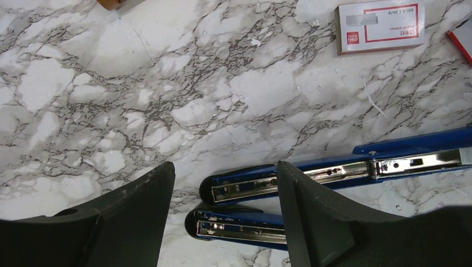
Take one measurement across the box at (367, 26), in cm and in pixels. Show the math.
Physical span ~ 7.0 cm
Edges: (336, 30), (424, 21)
Span in the image = sqrt((424 - 336)**2 + (30 - 21)**2) = 88 px
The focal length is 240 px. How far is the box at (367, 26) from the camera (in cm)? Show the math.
Distance = focal length * physical span / span in the image = 240 * 7.0 / 88 = 19.1 cm
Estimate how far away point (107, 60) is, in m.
0.220
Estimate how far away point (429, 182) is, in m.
0.215
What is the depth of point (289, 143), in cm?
21.8
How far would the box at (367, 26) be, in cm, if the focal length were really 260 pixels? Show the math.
Distance = focal length * physical span / span in the image = 260 * 7.0 / 88 = 20.7 cm
